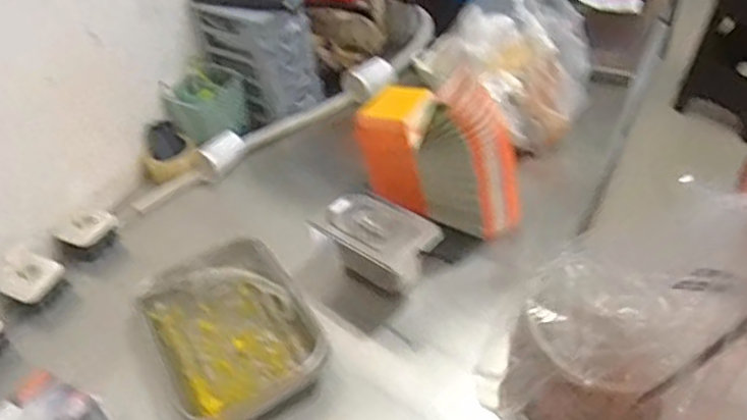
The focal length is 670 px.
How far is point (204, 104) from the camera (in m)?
1.286
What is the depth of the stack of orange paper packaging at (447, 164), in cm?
107.3
